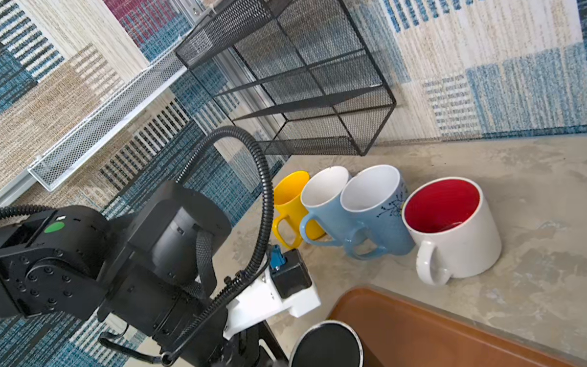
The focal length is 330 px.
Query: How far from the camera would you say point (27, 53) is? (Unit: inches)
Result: 23.3 in
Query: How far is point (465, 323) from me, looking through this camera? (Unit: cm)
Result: 36.6 cm
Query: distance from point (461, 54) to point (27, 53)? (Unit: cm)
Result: 76.8 cm
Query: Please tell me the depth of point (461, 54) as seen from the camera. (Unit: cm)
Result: 53.0 cm
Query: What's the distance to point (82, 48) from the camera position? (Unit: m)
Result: 0.653 m
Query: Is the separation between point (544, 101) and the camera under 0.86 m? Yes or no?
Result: yes
